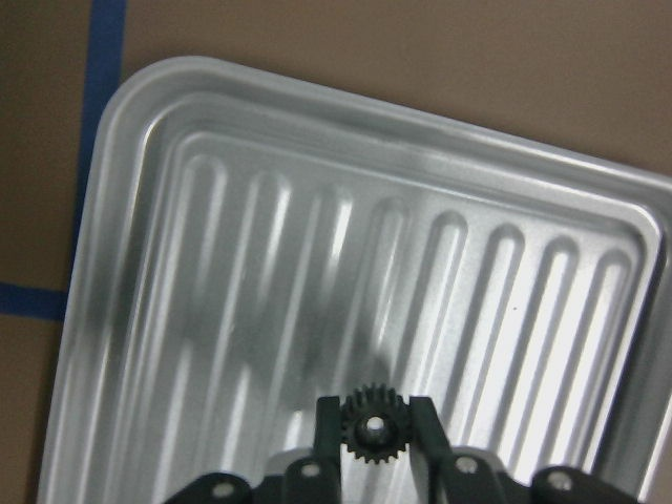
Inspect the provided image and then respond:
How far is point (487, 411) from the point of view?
6.69 inches

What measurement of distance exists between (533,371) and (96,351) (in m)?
0.14

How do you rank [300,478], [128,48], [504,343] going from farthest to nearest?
[504,343]
[128,48]
[300,478]

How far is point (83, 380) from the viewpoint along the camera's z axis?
0.492 feet

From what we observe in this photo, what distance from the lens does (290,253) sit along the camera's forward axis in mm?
156

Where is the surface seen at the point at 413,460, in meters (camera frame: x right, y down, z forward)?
(0.023, 0.064, 0.149)

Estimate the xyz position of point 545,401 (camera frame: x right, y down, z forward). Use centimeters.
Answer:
(7.3, 5.3, 17.1)

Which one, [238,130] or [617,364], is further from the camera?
[617,364]

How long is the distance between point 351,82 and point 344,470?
0.424 ft

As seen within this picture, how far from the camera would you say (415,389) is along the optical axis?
0.17m

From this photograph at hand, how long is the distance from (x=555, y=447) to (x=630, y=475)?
0.03m

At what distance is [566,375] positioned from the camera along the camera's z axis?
0.17 metres

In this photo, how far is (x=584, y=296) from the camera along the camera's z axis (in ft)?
0.55

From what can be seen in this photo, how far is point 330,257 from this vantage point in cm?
15.8

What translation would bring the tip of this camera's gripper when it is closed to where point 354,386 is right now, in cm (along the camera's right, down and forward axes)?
(-0.6, -1.2, 0.4)

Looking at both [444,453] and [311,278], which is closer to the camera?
[444,453]

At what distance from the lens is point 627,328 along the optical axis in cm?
17.1

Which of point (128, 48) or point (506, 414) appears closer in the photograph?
point (128, 48)

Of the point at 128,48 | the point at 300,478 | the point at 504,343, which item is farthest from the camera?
the point at 504,343

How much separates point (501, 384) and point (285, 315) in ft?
0.26

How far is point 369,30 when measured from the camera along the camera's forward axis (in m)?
0.15

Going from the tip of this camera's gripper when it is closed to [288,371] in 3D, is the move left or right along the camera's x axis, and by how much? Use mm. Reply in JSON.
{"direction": "left", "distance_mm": 28}

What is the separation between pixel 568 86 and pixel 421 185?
0.06 meters

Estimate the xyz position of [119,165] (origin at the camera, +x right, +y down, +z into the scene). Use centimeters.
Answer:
(-6.4, -2.5, 14.2)

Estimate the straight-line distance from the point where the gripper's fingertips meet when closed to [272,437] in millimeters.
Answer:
34
